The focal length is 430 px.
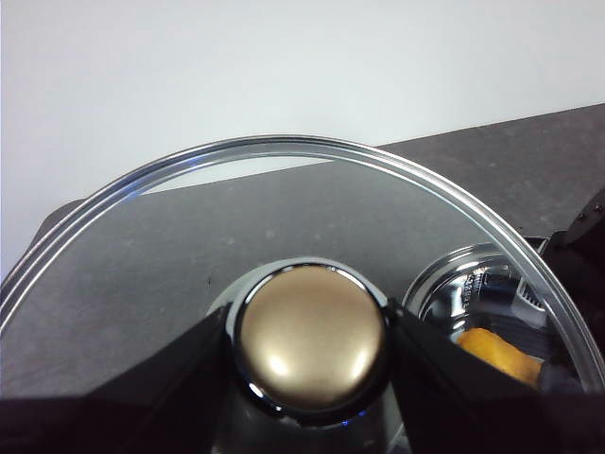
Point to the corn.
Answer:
(496,352)

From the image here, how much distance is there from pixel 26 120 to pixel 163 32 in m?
0.294

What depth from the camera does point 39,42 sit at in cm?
67.4

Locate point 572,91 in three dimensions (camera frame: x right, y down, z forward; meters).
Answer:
(0.505, -0.262, 0.828)

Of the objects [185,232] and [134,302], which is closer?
[134,302]

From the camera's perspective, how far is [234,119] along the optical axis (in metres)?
0.778

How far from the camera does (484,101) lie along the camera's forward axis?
819 mm

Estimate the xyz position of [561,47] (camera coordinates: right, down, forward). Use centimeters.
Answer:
(45.3, -32.3, 77.3)

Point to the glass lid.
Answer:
[283, 188]

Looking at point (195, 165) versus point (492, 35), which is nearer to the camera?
point (195, 165)

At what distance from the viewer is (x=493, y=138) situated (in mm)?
811

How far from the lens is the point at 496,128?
33.00 inches

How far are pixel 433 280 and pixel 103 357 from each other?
44.0 cm

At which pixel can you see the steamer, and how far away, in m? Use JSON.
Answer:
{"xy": [462, 289], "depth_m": 0.419}

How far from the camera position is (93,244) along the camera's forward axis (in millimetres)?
765

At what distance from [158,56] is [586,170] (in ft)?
2.353

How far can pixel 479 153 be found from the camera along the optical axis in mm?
780

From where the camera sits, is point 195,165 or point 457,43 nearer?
point 195,165

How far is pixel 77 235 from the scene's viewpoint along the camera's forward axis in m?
0.156

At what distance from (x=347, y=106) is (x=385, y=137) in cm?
10.4
